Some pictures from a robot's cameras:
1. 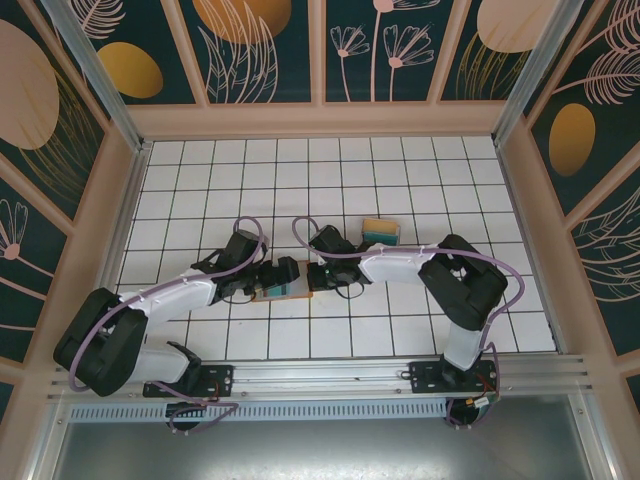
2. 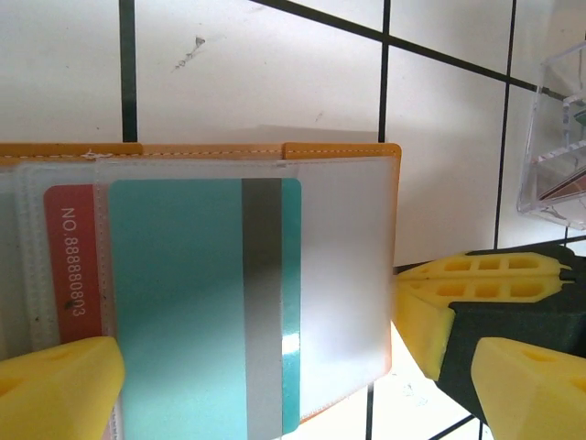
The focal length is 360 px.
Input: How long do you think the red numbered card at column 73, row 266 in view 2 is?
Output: 37 millimeters
